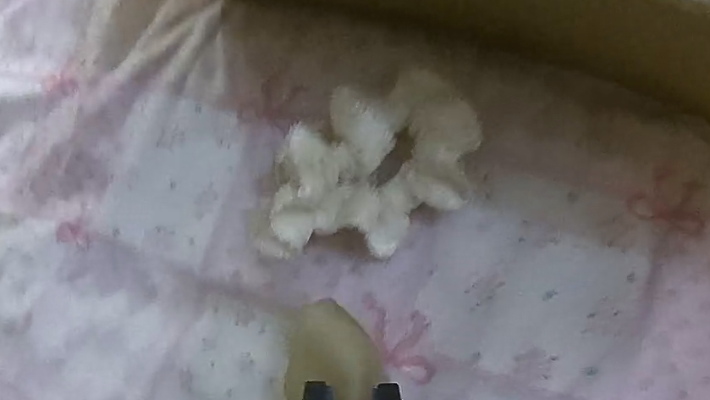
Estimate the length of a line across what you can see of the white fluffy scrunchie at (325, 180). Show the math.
Actual span ≈ 4.8 cm
Edge pixels: (277, 164), (460, 164)
Span in pixels = 460 - 277 = 183 px
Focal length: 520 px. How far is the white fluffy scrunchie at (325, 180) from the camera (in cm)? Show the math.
Distance = focal length * actual span / span in pixels = 520 * 4.8 / 183 = 13.6 cm
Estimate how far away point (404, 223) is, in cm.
14.2
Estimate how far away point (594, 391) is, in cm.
12.5
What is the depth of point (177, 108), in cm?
17.9
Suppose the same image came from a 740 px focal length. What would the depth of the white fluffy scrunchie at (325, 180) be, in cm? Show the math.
Distance = focal length * actual span / span in pixels = 740 * 4.8 / 183 = 19.4 cm
